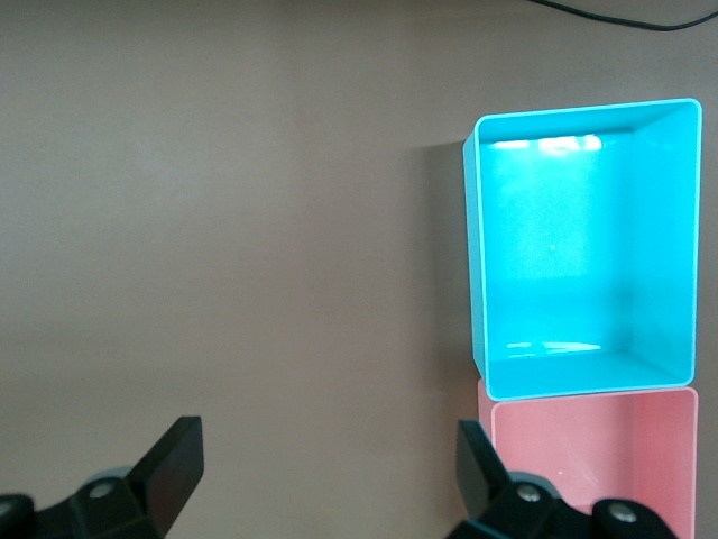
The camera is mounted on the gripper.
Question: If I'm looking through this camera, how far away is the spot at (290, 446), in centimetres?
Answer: The depth is 61.4 cm.

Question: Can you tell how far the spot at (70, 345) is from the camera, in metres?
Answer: Approximately 0.595 m.

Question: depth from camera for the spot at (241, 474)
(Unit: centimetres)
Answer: The depth is 62.0 cm.

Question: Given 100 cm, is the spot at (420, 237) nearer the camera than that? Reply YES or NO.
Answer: YES

